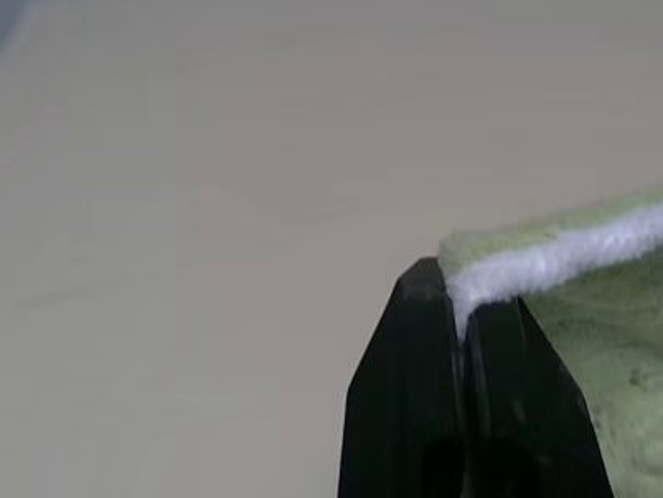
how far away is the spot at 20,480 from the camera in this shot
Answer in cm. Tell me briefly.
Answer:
The camera sees the spot at 20,480 at a depth of 32.4 centimetres.
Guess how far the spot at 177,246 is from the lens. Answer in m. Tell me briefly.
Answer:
The estimated depth of the spot at 177,246 from the camera is 0.439 metres.
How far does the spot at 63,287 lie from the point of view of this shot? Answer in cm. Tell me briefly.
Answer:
The range from the camera to the spot at 63,287 is 43.0 centimetres.
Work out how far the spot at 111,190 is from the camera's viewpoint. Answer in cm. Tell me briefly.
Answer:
Measured from the camera, the spot at 111,190 is 51.1 centimetres away.
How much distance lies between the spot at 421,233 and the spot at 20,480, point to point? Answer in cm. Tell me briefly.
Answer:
A string stretched from the spot at 421,233 to the spot at 20,480 would measure 24.5 centimetres.
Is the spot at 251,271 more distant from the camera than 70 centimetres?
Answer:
No
